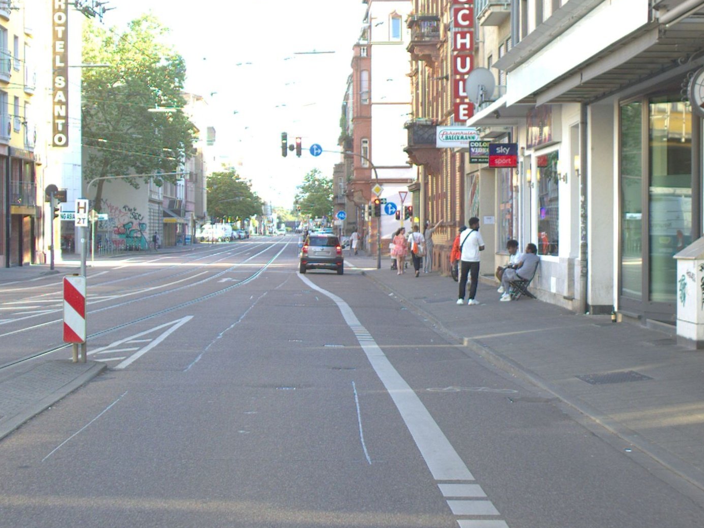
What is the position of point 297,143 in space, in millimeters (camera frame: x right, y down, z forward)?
(-2427, -5336, 78051)

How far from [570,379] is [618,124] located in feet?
41.6

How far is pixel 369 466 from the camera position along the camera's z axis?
37.4 feet

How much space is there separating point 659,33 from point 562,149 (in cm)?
1539

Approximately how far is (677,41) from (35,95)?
201 ft

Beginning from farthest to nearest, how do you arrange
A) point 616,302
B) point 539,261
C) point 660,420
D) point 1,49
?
point 1,49 → point 539,261 → point 616,302 → point 660,420

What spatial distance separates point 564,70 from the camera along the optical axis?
83.4 feet

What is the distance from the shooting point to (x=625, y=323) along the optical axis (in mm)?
26492

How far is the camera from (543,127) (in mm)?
37464

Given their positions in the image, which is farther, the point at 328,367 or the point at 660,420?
the point at 328,367

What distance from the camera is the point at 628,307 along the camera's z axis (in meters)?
30.4

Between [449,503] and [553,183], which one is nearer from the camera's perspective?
[449,503]

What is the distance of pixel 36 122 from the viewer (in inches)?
3110

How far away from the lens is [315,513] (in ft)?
30.9

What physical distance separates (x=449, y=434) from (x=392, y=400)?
8.49ft

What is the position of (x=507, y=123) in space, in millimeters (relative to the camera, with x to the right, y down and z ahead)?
(3598, -3231, 40436)

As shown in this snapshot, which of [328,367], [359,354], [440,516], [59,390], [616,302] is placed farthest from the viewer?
[616,302]

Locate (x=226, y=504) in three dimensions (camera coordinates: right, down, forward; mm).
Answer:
(-701, 1332, 9740)

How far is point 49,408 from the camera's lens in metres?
14.6

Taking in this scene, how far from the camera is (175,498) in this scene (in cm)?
993

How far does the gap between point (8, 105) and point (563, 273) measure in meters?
41.9

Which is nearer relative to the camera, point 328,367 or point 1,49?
point 328,367

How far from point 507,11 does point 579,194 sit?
401 inches
